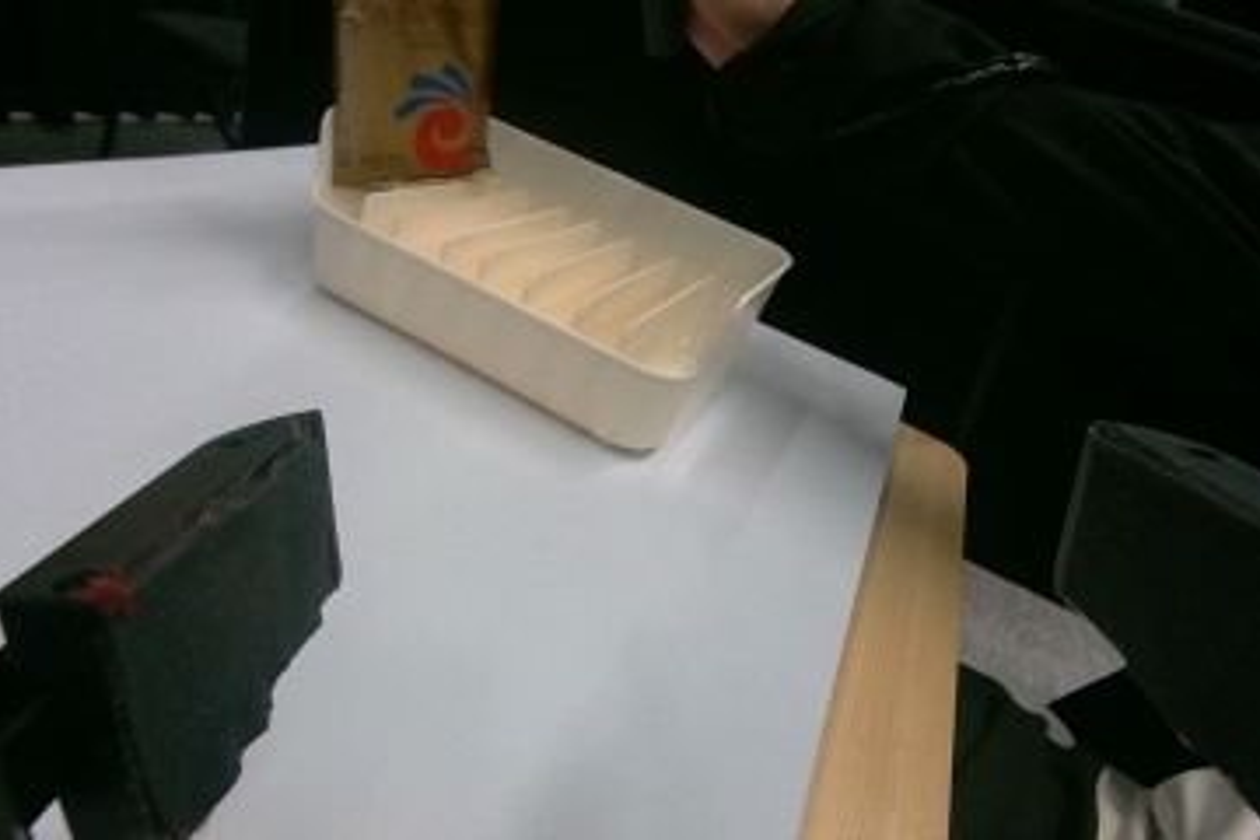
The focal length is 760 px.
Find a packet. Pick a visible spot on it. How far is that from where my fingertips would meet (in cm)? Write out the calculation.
Where the fingertips would meet: pixel (691, 471), depth ≈ 11.4 cm
Packet: pixel (411, 43), depth ≈ 38.3 cm
Forward = object depth - fingertip depth = 38.3 - 11.4 = 26.9 cm
Right of the fingertips ≈ -11.9 cm
Down from the fingertips ≈ -19.8 cm
Straight-line distance = √(forward² + right² + down²) = √(26.9² + (-11.9)² + (-19.8)²) = 35.5 cm
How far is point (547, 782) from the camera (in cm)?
21.5
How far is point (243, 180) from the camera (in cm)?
50.5
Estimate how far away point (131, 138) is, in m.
2.09
